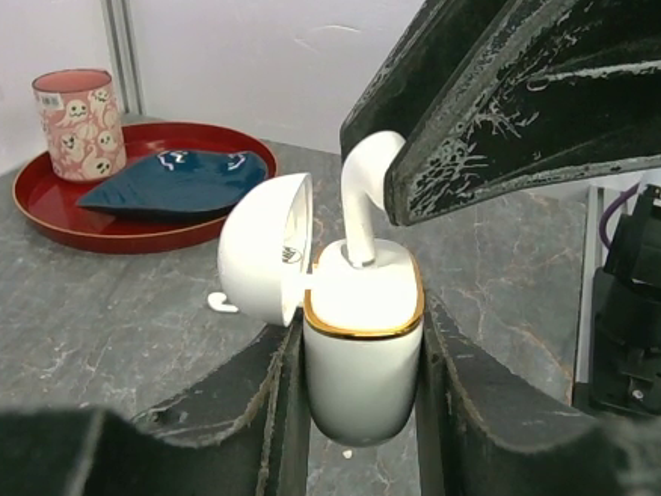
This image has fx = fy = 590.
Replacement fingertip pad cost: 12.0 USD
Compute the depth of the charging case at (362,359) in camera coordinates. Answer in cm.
10.3 cm

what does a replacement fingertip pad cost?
12.0 USD

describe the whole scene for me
A black gripper holds a small white case with gold trim and its lid open, while another black gripper reaches in from the upper right at a white stemmed piece on the case. Behind them on a grey marbled surface is a round red tray with a pink patterned cup and a dark blue glossy item. The background is a plain pale wall.

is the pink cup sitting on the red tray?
Yes, the pink cup is on the red tray.

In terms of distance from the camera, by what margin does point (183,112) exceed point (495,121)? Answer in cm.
85.0 cm

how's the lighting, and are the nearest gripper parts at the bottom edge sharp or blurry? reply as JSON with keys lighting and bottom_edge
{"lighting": "bright", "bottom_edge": "blurry"}

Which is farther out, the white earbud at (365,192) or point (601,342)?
point (601,342)

